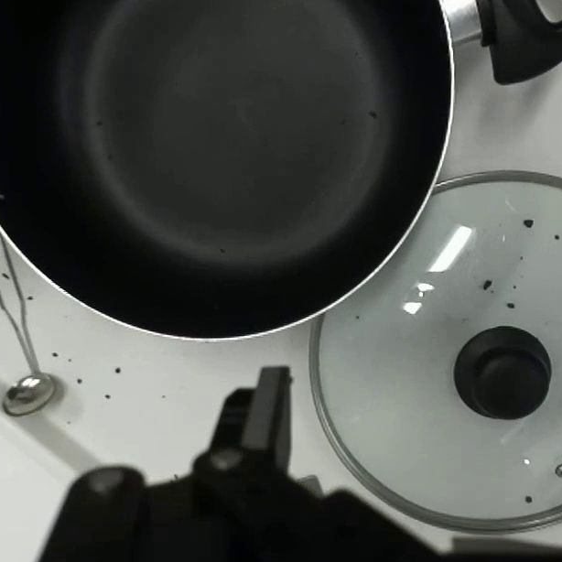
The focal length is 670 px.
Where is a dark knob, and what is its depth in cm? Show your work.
Location: (501, 363)
Edges: (454, 372), (550, 372)
Size in pixels = 550 - 454 = 96 px
Real size ≈ 6.2 cm
Distance = focal length * real size / size in pixels = 670 * 6.2 / 96 = 43.3 cm
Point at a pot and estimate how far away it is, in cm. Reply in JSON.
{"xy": [203, 124], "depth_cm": 44.1}
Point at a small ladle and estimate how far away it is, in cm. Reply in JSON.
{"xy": [33, 391], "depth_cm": 47.3}
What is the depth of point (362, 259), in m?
0.397
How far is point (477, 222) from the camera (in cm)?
44.3
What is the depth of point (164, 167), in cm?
44.9
